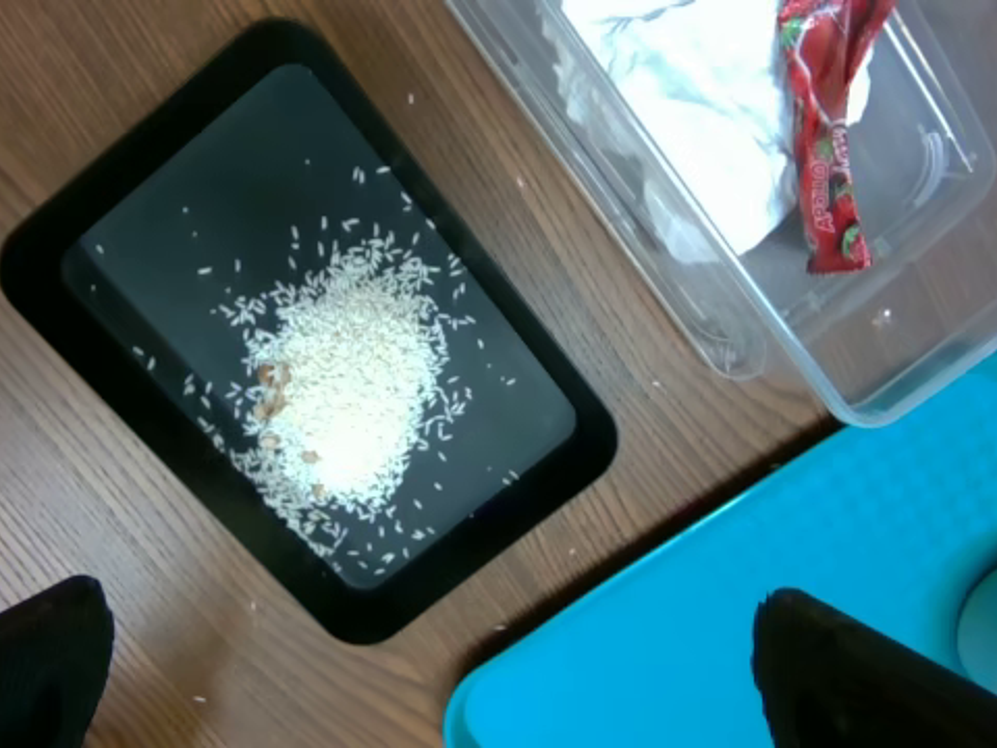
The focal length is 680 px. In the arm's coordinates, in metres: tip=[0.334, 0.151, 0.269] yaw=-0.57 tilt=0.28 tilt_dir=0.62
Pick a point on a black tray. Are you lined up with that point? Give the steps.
Black tray: at (233, 167)
Spot straight below the gripper: (380, 341)
Gap right in the image ≈ -0.073 m
Gap up in the image ≈ 0.088 m
Image right, in the arm's axes = (cos(yaw), sin(yaw)) = (cos(-0.57), sin(-0.57)) = (0.842, -0.540)
Image up, in the arm's axes = (-sin(yaw), cos(yaw)) = (0.540, 0.842)
Move = gap right · image right + gap up · image up = -0.073 · (0.842, -0.540) + 0.088 · (0.540, 0.842) = (-0.014, 0.114) m
Target = tip + move = (0.334, 0.151) + (-0.014, 0.114) = (0.320, 0.265) m
Length of the move = √((-0.014)² + 0.114²) = 0.115 m
Lined up (within 0.02 m)? 0.115 ≥ 0.02, so no
